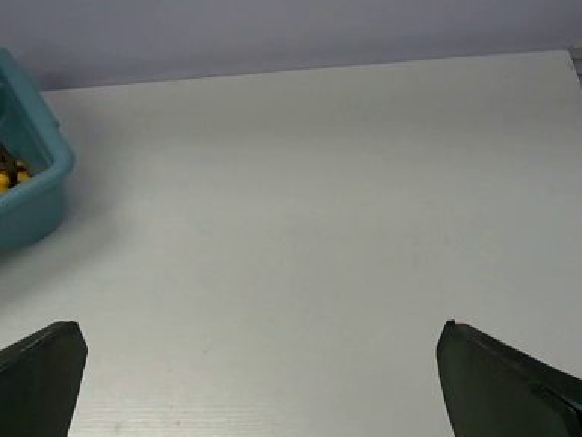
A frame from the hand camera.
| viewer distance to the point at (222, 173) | 66 cm |
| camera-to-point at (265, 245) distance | 59 cm |
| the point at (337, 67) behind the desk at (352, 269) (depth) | 21 cm |
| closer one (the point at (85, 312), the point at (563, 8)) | the point at (85, 312) |
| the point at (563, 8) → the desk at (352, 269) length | 42 cm |
